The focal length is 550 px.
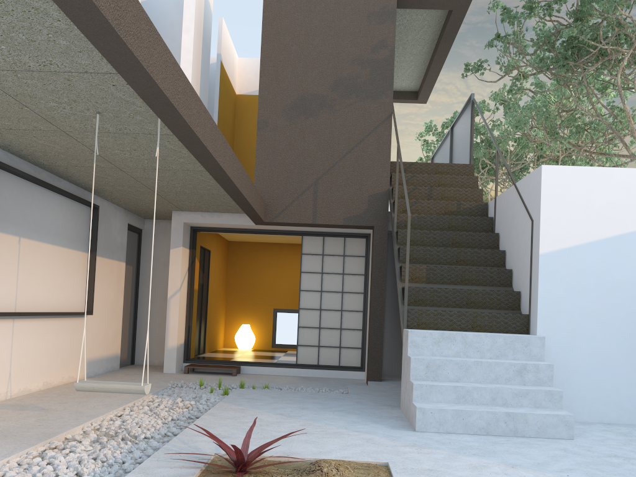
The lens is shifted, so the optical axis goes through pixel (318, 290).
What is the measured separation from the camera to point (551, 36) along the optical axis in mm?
7341

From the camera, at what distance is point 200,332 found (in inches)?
342

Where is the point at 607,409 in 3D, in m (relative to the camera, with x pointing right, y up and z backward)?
(2.51, -1.04, -4.77)

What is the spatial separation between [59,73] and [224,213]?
14.3 ft

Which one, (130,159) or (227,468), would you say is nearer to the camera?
(227,468)

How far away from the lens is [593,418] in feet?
15.6

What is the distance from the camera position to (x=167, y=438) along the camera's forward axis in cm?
383

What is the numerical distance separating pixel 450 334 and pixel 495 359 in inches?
16.9

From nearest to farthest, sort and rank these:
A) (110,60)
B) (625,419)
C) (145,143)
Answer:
1. (110,60)
2. (145,143)
3. (625,419)

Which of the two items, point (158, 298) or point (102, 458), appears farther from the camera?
point (158, 298)

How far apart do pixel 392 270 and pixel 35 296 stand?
431cm

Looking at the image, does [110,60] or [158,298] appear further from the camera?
[158,298]

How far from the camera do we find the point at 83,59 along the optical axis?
288cm

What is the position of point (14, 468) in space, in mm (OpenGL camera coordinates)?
(-1670, -981, -3018)

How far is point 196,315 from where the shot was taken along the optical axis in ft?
27.4

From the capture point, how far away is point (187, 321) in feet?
25.4

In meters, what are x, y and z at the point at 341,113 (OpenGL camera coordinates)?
(0.31, 2.28, -7.10)

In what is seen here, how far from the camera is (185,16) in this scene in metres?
7.53

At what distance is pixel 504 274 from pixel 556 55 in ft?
12.9

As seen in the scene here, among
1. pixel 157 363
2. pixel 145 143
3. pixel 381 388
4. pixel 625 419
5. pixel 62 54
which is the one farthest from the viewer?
pixel 157 363

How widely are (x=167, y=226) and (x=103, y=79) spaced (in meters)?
5.23

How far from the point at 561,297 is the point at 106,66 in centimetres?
398

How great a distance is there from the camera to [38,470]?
3.02 m
